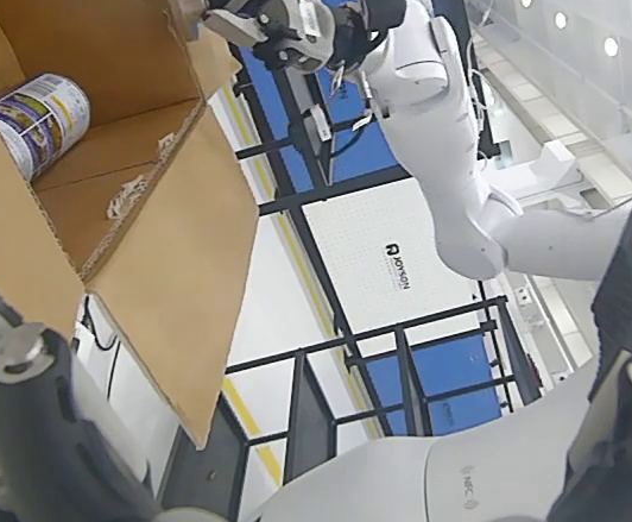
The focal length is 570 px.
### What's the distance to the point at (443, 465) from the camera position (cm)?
53 centimetres

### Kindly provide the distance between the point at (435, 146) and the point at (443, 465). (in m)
0.34 metres

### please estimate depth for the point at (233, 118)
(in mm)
3233 millimetres

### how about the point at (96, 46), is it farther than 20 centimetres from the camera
yes

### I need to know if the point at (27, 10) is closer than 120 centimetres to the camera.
yes

